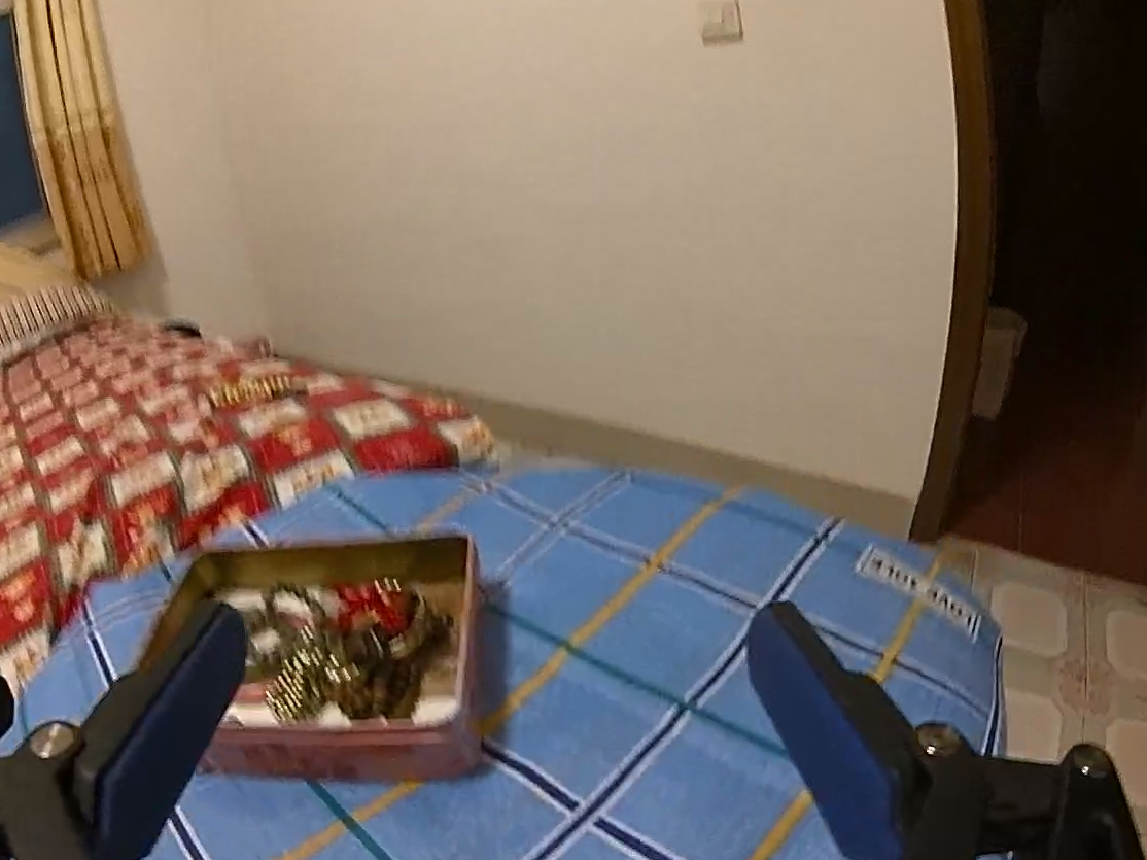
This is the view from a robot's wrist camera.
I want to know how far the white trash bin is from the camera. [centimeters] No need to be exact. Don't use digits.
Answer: One hundred thirty-one centimetres.
